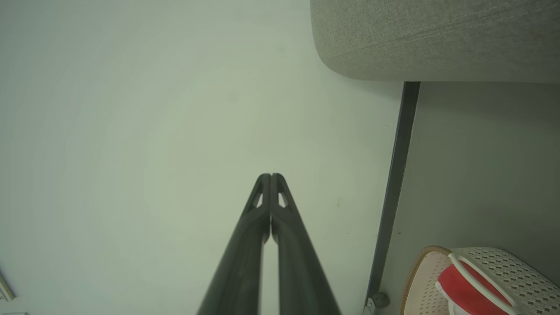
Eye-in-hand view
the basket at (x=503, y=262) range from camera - 0.348 metres.
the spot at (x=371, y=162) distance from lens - 0.646 metres.
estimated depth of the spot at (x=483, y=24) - 0.125 metres.
